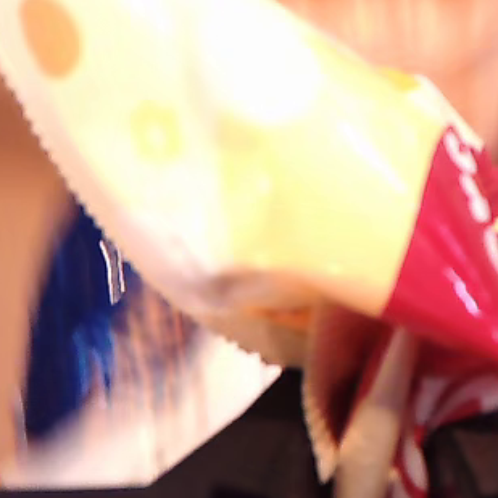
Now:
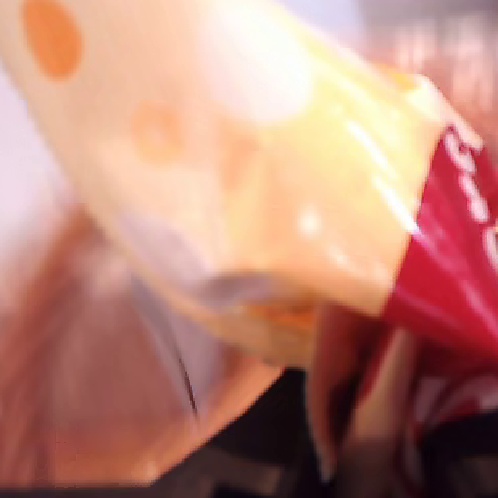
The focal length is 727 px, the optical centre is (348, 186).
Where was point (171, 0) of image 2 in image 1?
moved
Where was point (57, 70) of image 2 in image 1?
moved
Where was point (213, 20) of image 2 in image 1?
moved
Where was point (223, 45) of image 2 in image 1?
moved
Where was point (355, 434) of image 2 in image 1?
moved
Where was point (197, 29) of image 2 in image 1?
moved
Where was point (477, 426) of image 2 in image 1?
on the gripper
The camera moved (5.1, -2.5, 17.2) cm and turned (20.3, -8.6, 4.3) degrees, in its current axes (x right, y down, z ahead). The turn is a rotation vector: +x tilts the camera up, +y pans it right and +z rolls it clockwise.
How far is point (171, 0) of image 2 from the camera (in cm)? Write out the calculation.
Match in image 1: it moved, so can't triangulate
Estimated depth ≈ 8.8 cm
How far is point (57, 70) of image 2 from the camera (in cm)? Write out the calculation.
Match in image 1: it moved, so can't triangulate
Estimated depth ≈ 8.7 cm
